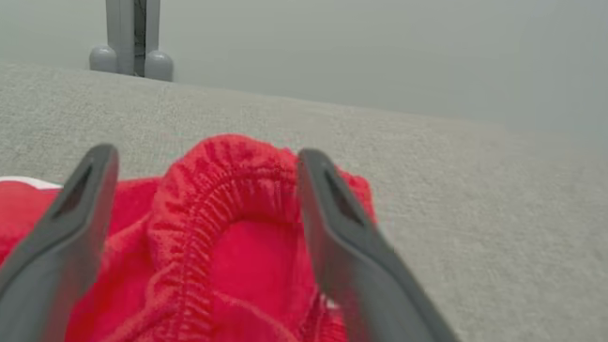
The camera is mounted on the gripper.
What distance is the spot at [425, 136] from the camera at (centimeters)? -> Maybe 32.9 cm.
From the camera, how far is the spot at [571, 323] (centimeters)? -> That's 22.1 cm.
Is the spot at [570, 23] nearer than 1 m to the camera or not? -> Yes.
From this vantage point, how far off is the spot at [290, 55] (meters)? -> 0.612 m, roughly.
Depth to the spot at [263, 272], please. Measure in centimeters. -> Roughly 14.5 cm from the viewpoint.
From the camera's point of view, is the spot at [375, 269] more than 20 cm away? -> No.
